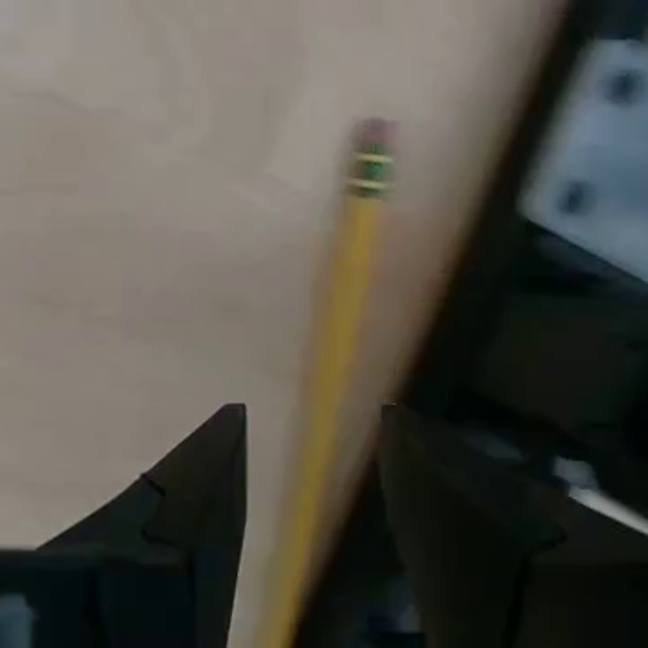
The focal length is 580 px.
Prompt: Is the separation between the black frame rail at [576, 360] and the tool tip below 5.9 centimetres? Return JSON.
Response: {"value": false}

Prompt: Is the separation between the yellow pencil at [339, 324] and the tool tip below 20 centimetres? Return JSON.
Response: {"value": true}

